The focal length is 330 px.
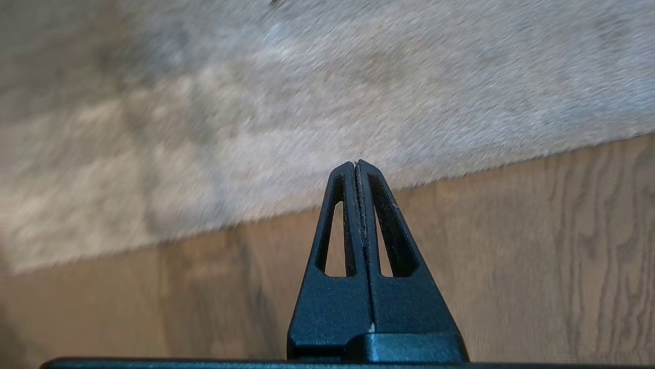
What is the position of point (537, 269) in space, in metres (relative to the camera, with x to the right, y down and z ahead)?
(0.253, 0.099, 0.398)

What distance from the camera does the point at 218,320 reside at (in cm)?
46.4

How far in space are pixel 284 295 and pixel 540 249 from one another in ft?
1.07

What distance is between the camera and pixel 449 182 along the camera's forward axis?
1.275ft

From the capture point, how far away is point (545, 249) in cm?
39.2

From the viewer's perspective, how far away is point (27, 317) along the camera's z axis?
0.50 meters

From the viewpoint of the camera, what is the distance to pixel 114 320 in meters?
0.48

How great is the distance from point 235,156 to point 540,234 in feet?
1.24

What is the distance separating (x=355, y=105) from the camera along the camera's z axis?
14.83 inches

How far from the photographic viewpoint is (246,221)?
0.42 meters

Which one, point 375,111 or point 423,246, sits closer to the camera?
point 375,111

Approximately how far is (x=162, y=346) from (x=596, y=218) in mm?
597

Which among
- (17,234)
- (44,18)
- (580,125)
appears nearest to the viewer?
(580,125)

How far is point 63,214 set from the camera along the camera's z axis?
1.446 feet

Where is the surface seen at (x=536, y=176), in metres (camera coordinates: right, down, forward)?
(0.240, -0.012, 0.378)

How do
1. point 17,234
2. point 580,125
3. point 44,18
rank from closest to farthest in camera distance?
1. point 580,125
2. point 44,18
3. point 17,234

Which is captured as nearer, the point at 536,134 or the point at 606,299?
the point at 536,134

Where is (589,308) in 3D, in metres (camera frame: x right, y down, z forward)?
(0.320, 0.148, 0.400)

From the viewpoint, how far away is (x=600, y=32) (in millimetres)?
340

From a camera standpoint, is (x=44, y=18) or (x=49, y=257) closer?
(x=44, y=18)

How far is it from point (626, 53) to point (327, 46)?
313 millimetres

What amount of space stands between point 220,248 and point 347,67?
280 millimetres

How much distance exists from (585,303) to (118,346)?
2.104 ft
